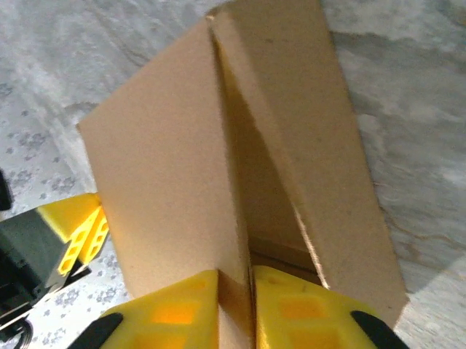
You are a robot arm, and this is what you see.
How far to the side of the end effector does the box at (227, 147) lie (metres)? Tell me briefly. Estimate: 0.003m to the left.
